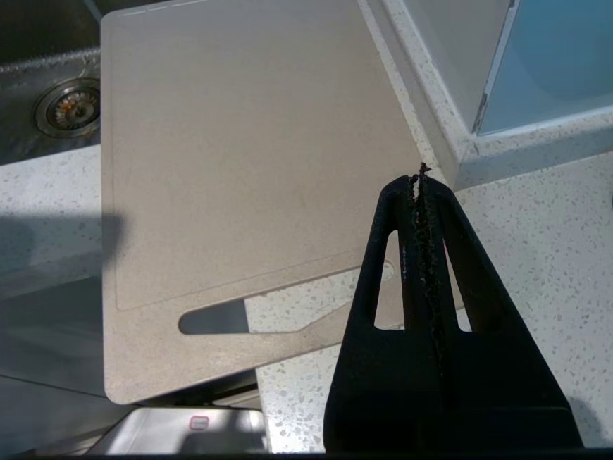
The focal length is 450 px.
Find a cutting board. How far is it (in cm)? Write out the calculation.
Location: (259, 141)
Opposite edges: (104, 210), (418, 152)
Size in pixels = √((418 − 104)² + (210 − 152)²) = 319 px
Actual size ≈ 24.7 cm
Depth = focal length × actual size ÷ size in pixels = 450 × 24.7 ÷ 319 = 34.8 cm
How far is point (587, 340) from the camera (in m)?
0.300
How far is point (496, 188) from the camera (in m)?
0.358
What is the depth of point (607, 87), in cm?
31.9
